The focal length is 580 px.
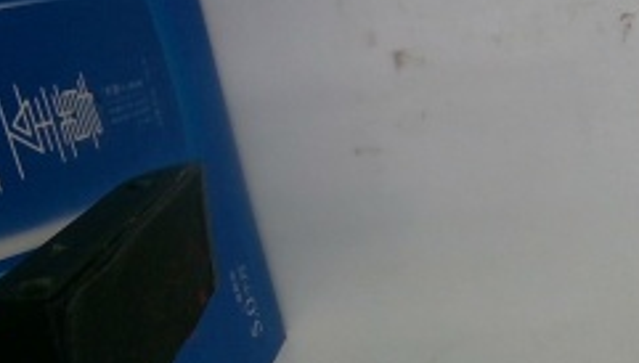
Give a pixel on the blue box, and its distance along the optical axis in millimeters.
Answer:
(43, 96), 146 millimeters

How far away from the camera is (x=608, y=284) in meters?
0.24

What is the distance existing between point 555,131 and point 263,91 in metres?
0.12

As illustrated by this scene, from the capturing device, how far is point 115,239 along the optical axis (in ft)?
0.25

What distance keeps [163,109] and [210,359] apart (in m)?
0.09

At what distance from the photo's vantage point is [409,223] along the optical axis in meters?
0.25

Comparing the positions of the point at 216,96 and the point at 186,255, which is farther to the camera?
the point at 216,96

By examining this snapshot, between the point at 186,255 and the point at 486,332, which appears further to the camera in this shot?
the point at 486,332

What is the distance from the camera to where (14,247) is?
0.13 metres

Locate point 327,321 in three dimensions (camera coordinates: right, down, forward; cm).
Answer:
(0.5, 6.5, 27.3)

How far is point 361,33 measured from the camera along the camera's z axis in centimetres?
23.0

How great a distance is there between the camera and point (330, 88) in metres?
0.24

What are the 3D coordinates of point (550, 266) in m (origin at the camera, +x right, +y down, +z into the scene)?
(0.101, 0.037, 0.242)

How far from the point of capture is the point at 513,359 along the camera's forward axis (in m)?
0.26

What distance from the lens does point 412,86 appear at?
23.2 cm

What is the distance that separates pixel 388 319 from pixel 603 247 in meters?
0.10

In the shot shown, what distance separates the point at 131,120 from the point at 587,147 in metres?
0.17

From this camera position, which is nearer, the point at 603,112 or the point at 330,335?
the point at 603,112
